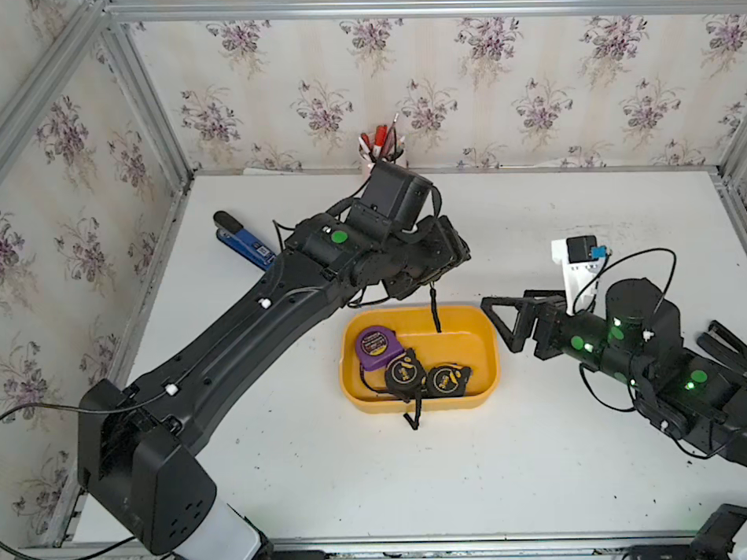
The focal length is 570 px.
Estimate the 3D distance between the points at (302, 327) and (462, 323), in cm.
51.7
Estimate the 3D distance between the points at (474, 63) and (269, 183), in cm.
50.7
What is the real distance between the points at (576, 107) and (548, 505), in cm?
73.7
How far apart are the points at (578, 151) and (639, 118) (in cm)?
14.1
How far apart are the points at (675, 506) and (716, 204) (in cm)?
63.2
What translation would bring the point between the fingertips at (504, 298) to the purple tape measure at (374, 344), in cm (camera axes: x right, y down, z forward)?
-19.0, 9.9, 18.4
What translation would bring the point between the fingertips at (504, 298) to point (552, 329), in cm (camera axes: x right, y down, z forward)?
4.4, 2.4, -9.6
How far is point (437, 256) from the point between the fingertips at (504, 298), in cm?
12.1
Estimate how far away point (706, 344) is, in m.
0.961
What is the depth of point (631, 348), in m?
0.588
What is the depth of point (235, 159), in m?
1.237
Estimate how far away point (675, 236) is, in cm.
113.7
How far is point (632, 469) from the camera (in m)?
0.845
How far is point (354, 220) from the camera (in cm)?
59.7
